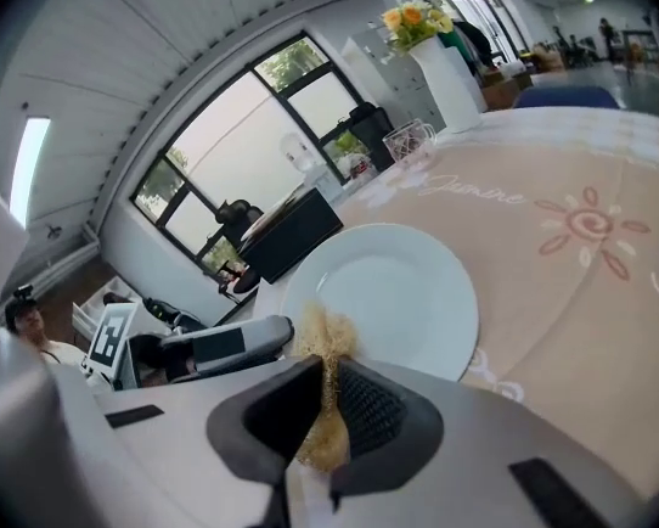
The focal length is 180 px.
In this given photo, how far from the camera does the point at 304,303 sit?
0.156m

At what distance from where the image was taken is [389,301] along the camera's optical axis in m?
0.134

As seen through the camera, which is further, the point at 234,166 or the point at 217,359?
the point at 234,166

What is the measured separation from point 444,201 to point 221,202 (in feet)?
9.332

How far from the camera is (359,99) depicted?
6.827 ft

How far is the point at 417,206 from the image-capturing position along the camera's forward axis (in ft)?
0.812

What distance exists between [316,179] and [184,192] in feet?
6.388

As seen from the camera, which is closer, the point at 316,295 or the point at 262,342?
the point at 262,342

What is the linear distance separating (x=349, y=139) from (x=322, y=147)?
0.414m

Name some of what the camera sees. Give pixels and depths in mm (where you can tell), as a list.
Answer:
- scrubber (327, 337): 108 mm
- plate (387, 298): 135 mm
- tablecloth (603, 280)

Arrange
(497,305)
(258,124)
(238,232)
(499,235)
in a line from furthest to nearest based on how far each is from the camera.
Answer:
(258,124) → (238,232) → (499,235) → (497,305)

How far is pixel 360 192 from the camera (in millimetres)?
450

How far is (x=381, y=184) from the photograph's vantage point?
1.324 ft

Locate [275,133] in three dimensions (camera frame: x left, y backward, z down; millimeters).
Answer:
(731, -2136, -1766)

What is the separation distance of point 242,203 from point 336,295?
192.0 centimetres

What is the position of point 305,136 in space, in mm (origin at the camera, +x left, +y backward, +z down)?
(328, -2236, -1749)

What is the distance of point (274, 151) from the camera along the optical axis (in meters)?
2.234

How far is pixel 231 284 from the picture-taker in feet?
8.358
